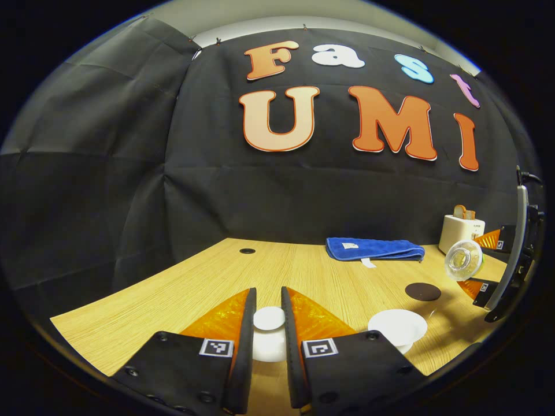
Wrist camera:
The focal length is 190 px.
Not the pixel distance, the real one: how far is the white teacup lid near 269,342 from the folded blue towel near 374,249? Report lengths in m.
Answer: 0.604
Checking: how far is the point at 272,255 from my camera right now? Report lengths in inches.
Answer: 23.9
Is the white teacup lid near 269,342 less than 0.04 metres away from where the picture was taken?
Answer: no
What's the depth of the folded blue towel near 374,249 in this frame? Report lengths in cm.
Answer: 56.8
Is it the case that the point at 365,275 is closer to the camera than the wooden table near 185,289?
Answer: no
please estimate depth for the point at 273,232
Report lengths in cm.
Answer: 73.6
